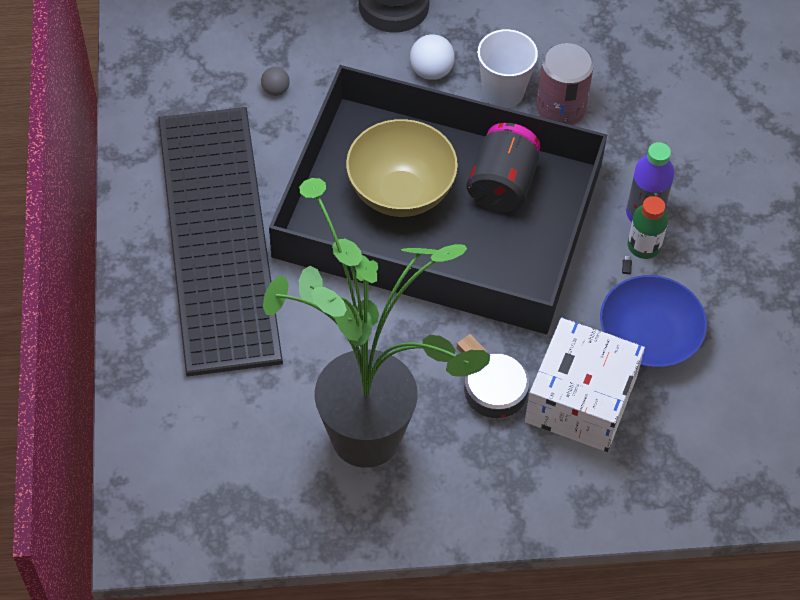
Query: What's the z-distance of the spot at pixel 256,313 from the camera?
Result: 2.37 meters
Query: I'd like to know the distance between the spot at pixel 256,313 and the can @ 498,387.
Result: 0.35 meters
Query: How far back from the lens is the spot at pixel 445,186?
Result: 2.46 meters
Query: What's the depth of the can @ 498,387 in this frame?
Result: 2.29 meters
Query: Judging from the image, how far is the ball @ 432,57 from the bowl @ 401,167?
Result: 0.18 meters
Query: What's the camera depth reading for the bowl @ 401,167?
Result: 2.51 meters
Query: distance from camera to the ball @ 432,57?
Result: 2.55 meters
